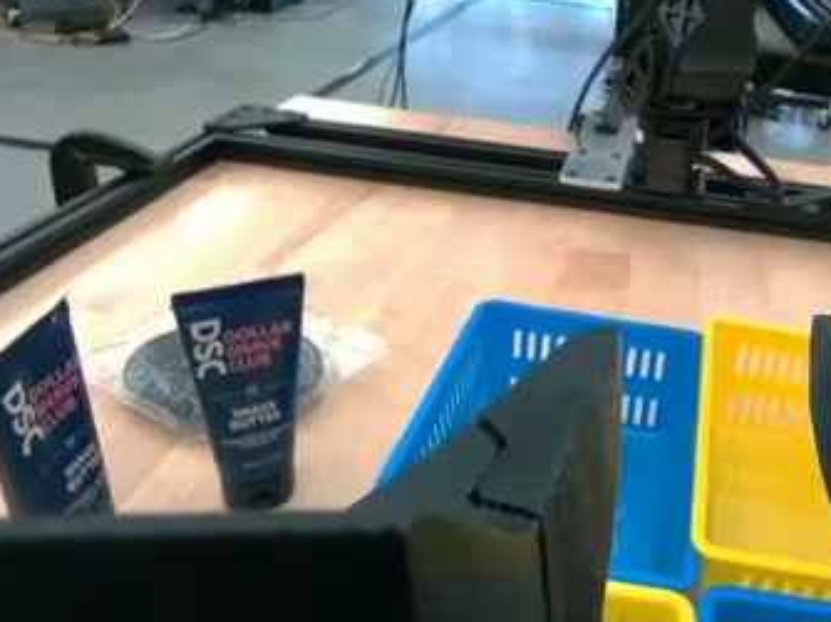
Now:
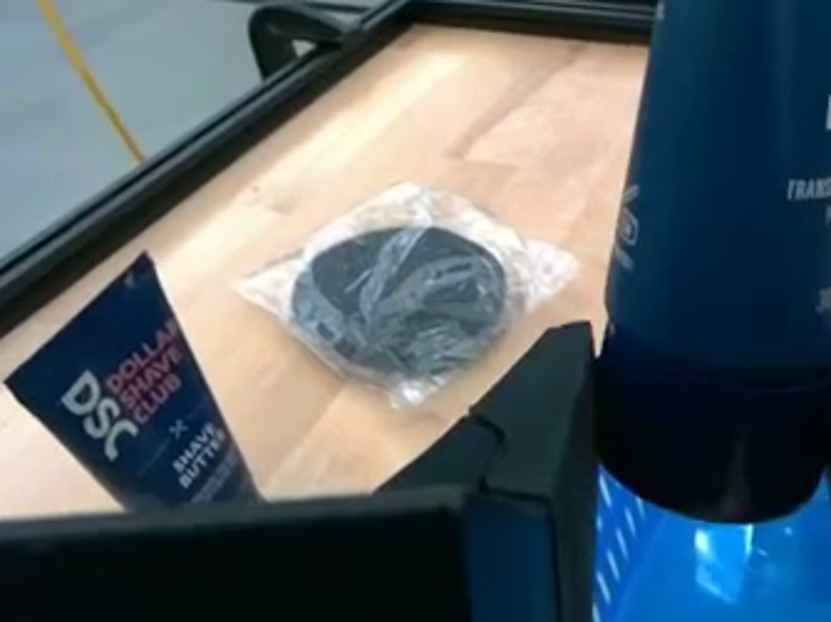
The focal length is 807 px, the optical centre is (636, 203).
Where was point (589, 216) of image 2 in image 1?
[388, 314]
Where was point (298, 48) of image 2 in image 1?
[102, 174]
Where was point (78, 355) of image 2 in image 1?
[16, 367]
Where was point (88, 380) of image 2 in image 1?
[18, 388]
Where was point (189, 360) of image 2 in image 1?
[83, 388]
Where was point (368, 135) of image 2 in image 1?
[180, 249]
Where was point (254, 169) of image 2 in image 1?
[66, 276]
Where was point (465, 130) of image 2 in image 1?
[273, 248]
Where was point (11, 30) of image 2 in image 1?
out of view
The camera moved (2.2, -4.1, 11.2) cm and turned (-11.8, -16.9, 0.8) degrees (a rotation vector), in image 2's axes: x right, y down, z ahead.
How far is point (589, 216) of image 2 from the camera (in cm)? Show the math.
Same point in image 1: (388, 314)
Lens distortion: small
With the camera's turn undone = (388, 314) rotated by (11.8, 16.9, -0.8) degrees = (635, 146)
Disparity in y = 146 - 216 = -70 px
Pixels from centre = 146 - 203 = -57 px
Depth = (focal length · move down - pixels from centre · move ahead) / disparity = (807 · (-4.1) - (-57) · 11.2) / (-70) = (-3308.7 - (-638.4)) / (-70) = -2670.3 / (-70) = 38.1 cm
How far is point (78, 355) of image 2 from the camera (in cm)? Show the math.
Same point in image 1: (16, 367)
Lens distortion: too large to triangulate
Estimated depth ≈ 19.4 cm
